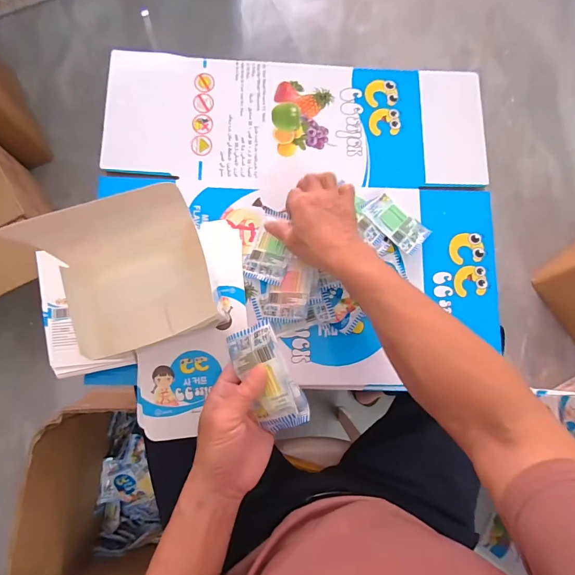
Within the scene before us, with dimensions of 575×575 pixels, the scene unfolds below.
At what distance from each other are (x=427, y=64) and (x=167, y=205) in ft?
3.960

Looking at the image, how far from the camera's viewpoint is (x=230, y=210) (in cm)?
54.0

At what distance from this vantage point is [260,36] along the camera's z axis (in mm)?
1189

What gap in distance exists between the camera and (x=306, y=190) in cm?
48.3

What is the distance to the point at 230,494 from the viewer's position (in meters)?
0.323

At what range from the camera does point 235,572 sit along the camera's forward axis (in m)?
0.349

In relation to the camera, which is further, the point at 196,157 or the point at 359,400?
the point at 359,400

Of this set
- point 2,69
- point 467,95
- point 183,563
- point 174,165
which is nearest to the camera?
point 183,563

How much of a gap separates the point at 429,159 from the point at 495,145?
77.6 cm

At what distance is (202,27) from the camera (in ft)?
3.788

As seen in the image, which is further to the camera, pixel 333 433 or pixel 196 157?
pixel 333 433

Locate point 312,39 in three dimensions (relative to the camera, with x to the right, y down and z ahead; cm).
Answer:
(7.7, -74.2, 118.5)

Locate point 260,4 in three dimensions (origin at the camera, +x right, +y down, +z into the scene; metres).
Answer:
(-0.084, -0.850, 1.198)

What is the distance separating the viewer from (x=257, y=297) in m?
0.512

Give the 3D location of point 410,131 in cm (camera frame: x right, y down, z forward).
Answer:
(19.1, -23.6, 58.8)

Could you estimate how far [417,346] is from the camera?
345mm

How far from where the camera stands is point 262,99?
584 mm

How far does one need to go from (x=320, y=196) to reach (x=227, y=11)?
1043 mm

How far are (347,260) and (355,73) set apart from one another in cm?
37.7

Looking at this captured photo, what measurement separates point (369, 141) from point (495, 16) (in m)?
1.118

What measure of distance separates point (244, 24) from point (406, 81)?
0.807m

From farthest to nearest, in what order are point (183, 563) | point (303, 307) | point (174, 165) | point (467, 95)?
point (467, 95)
point (174, 165)
point (303, 307)
point (183, 563)

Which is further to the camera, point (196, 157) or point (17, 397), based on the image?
point (17, 397)
